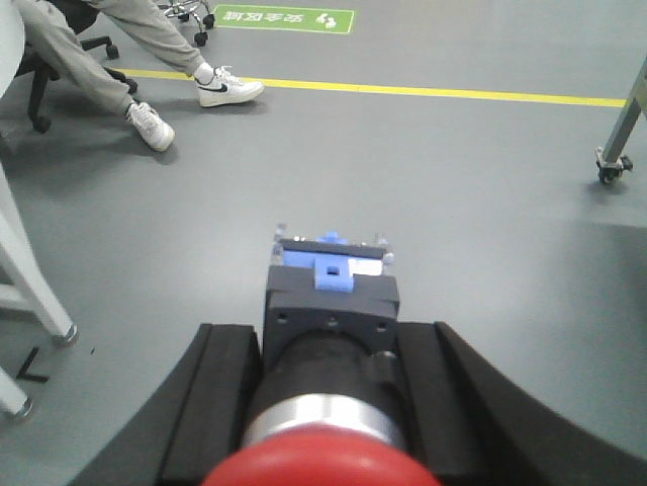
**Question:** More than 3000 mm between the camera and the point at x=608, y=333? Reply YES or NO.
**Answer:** NO

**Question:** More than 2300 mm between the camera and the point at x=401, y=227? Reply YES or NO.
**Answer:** NO

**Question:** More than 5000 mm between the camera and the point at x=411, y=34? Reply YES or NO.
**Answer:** NO

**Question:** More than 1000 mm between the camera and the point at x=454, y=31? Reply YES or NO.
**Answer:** YES

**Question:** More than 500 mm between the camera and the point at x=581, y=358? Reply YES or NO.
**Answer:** YES

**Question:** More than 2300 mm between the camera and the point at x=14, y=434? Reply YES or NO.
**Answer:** NO

